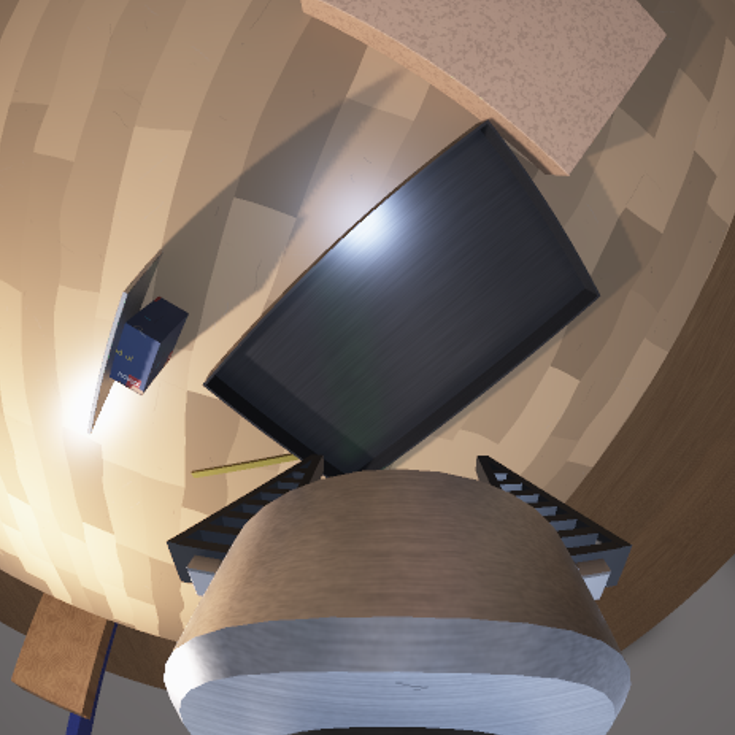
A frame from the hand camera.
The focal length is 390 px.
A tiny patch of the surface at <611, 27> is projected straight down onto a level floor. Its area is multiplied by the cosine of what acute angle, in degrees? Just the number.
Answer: 0
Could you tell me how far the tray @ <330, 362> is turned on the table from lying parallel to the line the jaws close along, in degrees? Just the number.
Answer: 41
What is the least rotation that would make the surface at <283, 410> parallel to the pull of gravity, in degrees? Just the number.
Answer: 90
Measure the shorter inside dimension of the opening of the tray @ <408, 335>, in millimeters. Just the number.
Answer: 190
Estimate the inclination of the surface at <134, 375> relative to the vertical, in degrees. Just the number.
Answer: 90
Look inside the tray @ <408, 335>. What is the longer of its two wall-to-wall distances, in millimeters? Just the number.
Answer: 327
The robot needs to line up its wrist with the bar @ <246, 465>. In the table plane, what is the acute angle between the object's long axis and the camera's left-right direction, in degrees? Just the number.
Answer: 12
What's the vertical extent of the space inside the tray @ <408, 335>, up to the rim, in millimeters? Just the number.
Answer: 24
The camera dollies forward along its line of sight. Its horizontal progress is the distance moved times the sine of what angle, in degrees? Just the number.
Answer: 28
